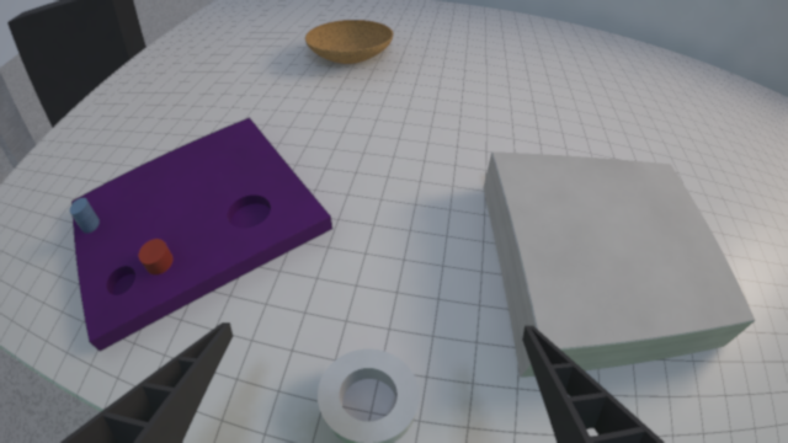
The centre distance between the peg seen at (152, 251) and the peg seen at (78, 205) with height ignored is 9.8 centimeters.
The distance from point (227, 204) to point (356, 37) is 35.2 centimeters.
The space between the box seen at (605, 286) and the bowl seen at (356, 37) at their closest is 23.8 centimeters.
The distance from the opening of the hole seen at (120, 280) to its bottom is 1.1 centimeters.
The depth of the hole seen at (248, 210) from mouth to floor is 1.0 centimeters.
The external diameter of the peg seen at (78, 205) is 1.9 centimeters.
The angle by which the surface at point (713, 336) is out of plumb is 0°.
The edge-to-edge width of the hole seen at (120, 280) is 2.7 centimeters.
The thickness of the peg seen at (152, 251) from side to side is 2.3 centimeters.
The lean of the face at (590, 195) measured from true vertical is 90°.
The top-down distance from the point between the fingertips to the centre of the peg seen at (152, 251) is 18.9 centimeters.
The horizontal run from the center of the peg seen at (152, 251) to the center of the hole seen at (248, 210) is 8.1 centimeters.
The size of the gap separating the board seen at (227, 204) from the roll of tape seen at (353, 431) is 10.1 centimeters.
